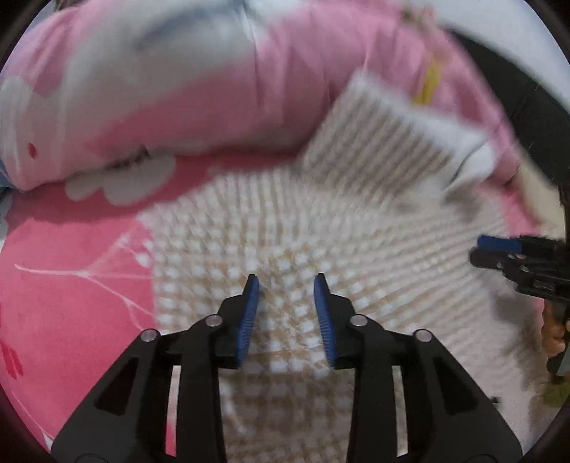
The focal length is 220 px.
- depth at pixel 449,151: 15.5 centimetres
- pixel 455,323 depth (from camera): 12.8 centimetres
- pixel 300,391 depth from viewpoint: 10.8 centimetres
